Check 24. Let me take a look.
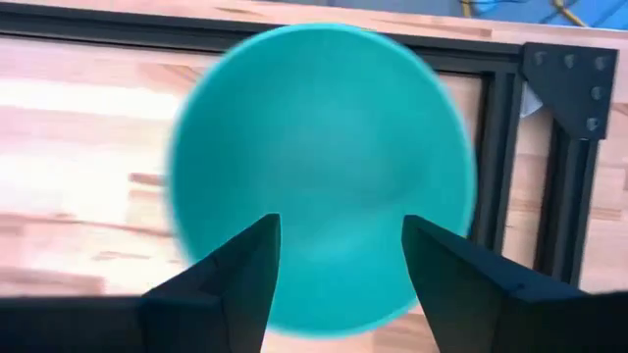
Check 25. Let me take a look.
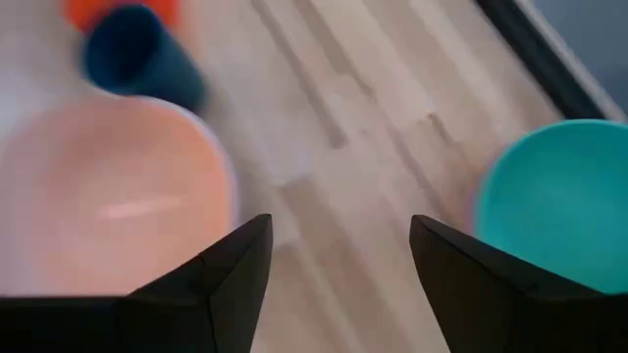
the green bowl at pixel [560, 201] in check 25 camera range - 28.1 cm.
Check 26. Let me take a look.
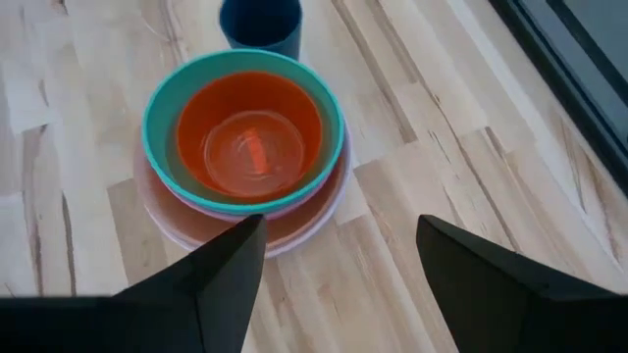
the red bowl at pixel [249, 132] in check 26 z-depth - 30.7 cm.
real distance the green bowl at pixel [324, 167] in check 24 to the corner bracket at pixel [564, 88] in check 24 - 17.5 cm.
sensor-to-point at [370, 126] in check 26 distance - 37.6 cm.
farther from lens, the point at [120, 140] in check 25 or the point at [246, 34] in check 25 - The point at [246, 34] in check 25.
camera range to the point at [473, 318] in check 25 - 7.2 cm.
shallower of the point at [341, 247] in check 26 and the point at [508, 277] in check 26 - The point at [508, 277] in check 26.
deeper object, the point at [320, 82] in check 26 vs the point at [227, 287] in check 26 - The point at [320, 82] in check 26.
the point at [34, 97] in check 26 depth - 38.5 cm.
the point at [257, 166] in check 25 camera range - 33.3 cm.
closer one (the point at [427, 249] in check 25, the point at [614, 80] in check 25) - The point at [427, 249] in check 25.
